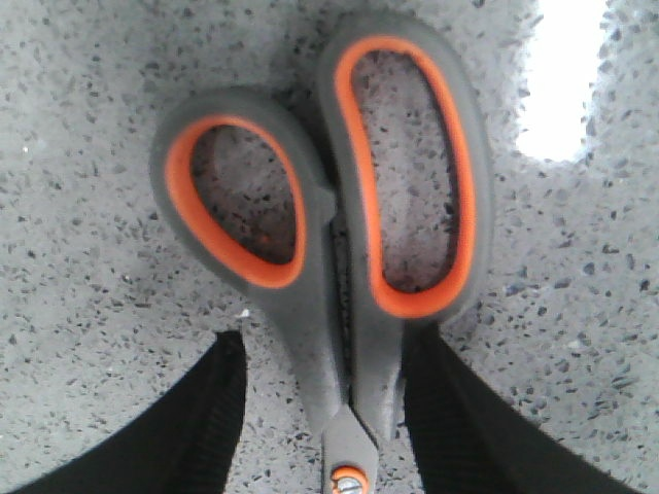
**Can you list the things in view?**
A pair of scissors on a grey surface, with two dark gripper fingers at the bottom edge.

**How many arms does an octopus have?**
Eight

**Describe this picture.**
A pair of closed grey and orange scissors lies on a speckled grey surface, with two black gripper fingers reaching in from the bottom.

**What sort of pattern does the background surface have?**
Small dark and light speckles

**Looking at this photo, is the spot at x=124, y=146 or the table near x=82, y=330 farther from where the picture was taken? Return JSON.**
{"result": "table near x=82, y=330"}

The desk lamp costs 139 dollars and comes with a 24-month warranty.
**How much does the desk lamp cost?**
139 dollars

